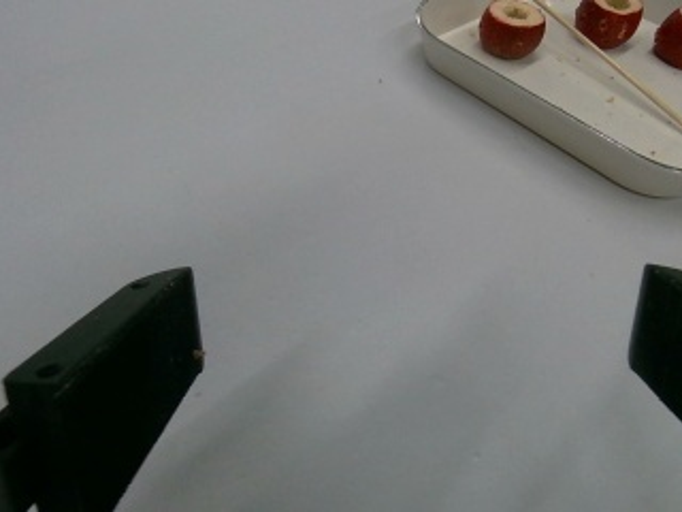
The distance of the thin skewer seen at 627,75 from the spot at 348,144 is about 0.14 meters.
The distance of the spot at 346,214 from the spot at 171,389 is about 0.09 meters.
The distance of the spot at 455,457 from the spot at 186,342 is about 0.07 meters.
